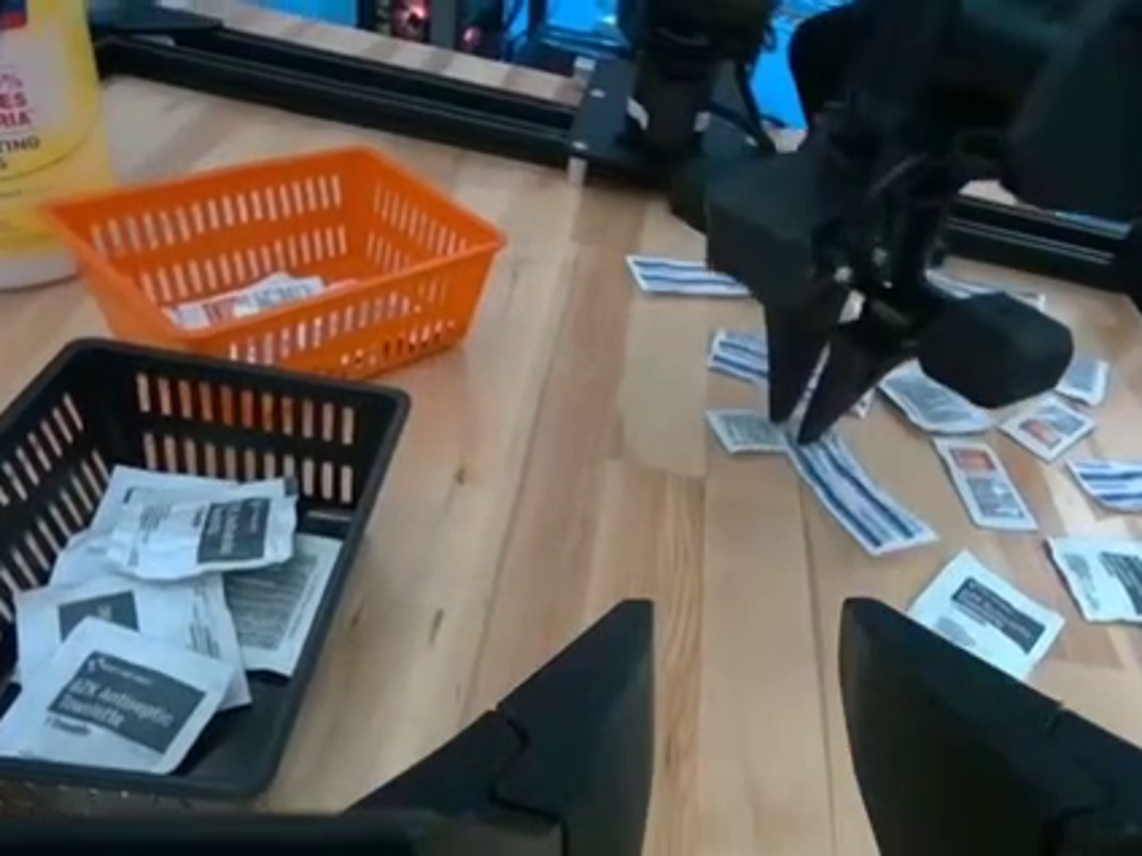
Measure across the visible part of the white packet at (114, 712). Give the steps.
Actual size ≈ 5.1 cm
Edges: (31, 684), (194, 740)
Size in the image = √((194 - 31)² + (740 - 684)²) = 172 px
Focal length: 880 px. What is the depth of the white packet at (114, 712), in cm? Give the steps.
Depth = focal length × actual size / size in the image = 880 × 5.1 / 172 = 26.1 cm
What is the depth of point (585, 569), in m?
0.338
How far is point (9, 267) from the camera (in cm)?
37.8
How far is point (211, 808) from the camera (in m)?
0.199
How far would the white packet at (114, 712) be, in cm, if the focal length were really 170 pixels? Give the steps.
Depth = focal length × actual size / size in the image = 170 × 5.1 / 172 = 5.0 cm
